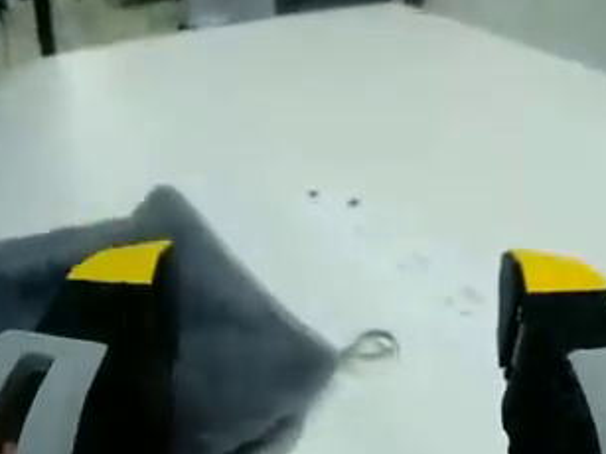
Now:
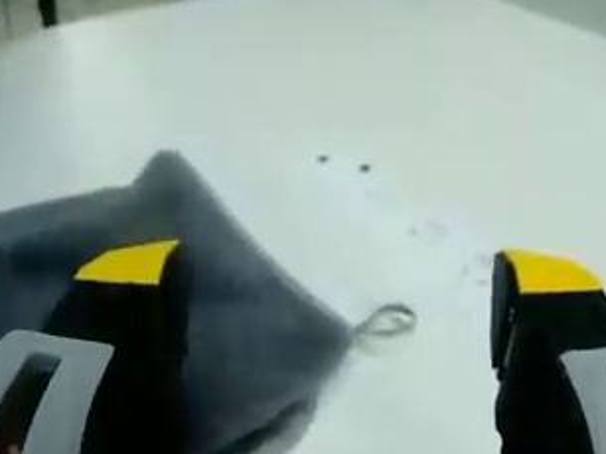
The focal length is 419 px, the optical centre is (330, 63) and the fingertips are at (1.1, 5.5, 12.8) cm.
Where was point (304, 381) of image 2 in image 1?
[293, 398]
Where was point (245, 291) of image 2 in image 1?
[240, 317]
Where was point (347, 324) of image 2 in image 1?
[334, 347]
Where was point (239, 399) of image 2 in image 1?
[232, 415]
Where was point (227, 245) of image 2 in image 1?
[225, 278]
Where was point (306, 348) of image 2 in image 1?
[297, 370]
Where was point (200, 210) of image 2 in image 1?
[199, 244]
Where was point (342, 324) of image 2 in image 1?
[329, 348]
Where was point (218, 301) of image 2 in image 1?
[213, 324]
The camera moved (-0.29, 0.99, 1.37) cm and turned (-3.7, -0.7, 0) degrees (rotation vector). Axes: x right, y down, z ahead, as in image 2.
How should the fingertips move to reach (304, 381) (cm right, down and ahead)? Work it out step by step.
In image 1: (293, 398)
Lens distortion: too large to triangulate
Estimated depth ≈ 14.3 cm
Right of the camera ≈ -1.1 cm
Down from the camera ≈ 13.8 cm
Offset = (right, down, depth) - fingertips = (-1.1, 13.8, 14.3) - (1.1, 5.5, 12.8) = (-2.2, 8.3, 1.5) cm
Between the fingers? no
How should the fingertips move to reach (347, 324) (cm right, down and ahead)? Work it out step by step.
In image 1: (334, 347)
Lens distortion: too large to triangulate
Estimated depth ≈ 17.0 cm
Right of the camera ≈ 0.8 cm
Down from the camera ≈ 12.3 cm
Offset = (right, down, depth) - fingertips = (0.8, 12.3, 17.0) - (1.1, 5.5, 12.8) = (-0.3, 6.8, 4.2) cm
Between the fingers? no
